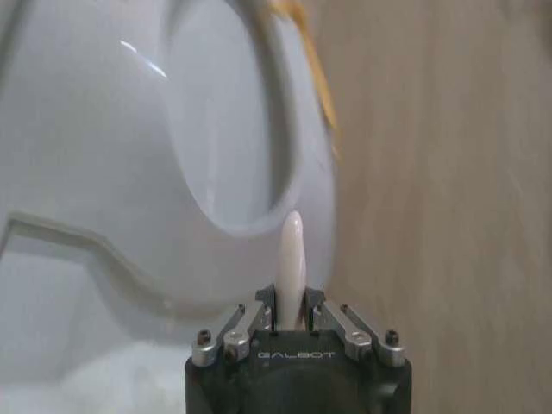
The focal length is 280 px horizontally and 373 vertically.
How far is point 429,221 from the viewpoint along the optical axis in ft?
2.019

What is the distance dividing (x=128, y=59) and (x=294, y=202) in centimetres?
21.8

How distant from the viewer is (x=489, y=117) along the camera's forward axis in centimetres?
58.9

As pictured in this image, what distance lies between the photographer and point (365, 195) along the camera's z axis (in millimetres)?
735

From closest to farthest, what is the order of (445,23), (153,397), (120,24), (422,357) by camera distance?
(120,24) → (153,397) → (422,357) → (445,23)

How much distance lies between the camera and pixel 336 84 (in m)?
0.891

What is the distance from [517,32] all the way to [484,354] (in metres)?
0.511

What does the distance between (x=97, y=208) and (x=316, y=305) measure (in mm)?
173

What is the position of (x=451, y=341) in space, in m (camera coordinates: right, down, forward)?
(0.344, 0.195, 0.537)

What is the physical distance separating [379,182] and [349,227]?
4.55 inches

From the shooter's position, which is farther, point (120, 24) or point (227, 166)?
point (227, 166)

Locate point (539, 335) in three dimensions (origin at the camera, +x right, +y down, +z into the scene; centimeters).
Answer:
(44.5, 16.1, 46.1)

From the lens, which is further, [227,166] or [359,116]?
[359,116]

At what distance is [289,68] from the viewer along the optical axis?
41.7 cm

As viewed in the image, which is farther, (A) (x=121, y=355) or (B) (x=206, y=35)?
(B) (x=206, y=35)

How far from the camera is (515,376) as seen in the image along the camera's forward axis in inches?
18.41

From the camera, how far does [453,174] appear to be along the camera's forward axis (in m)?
0.608

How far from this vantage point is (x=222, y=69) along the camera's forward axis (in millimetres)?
384

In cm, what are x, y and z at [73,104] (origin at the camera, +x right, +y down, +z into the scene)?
(-14.0, -5.4, 19.1)

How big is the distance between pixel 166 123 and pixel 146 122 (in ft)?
0.053

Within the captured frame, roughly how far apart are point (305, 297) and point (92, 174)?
17.0 centimetres

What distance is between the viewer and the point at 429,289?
0.585 m

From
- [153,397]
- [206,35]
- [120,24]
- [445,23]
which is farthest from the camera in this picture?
[445,23]
